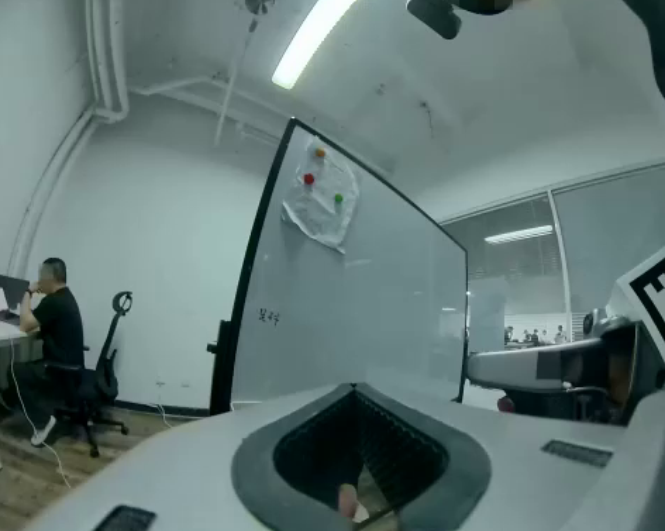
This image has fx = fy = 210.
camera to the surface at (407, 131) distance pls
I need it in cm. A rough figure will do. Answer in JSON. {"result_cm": 252}
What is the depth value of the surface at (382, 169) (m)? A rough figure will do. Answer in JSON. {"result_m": 3.10}
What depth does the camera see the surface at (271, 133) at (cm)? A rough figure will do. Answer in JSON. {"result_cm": 252}
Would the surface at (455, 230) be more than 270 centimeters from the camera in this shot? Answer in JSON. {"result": false}
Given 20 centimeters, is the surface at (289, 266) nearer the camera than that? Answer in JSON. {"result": false}
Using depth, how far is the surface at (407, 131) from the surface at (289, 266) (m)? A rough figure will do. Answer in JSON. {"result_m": 2.93}
